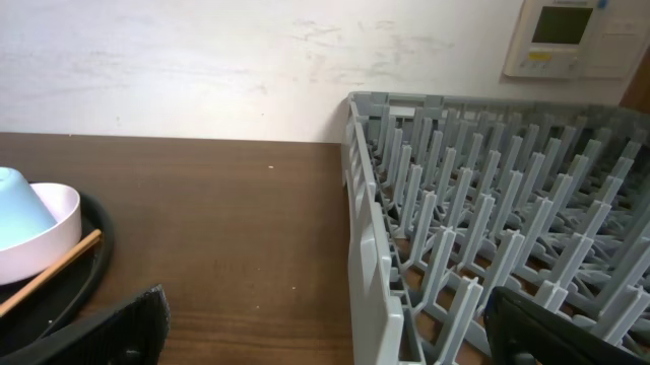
The lateral correction needed for the light blue cup at <27, 219> is to the left.
Along the tool axis, the light blue cup at <27, 219> sits beyond the tool tip by 18.9 centimetres.
